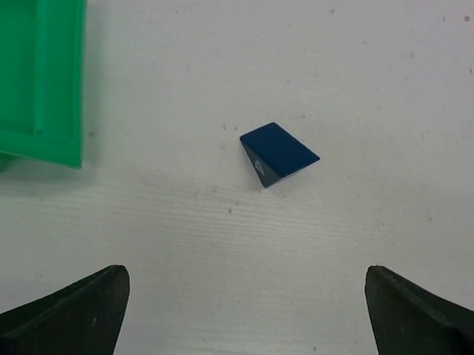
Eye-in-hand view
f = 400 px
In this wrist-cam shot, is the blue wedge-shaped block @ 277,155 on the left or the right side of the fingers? right
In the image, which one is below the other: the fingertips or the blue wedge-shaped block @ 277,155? the fingertips
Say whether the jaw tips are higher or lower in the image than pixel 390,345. higher
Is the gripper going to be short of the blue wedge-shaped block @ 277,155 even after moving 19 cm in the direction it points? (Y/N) N
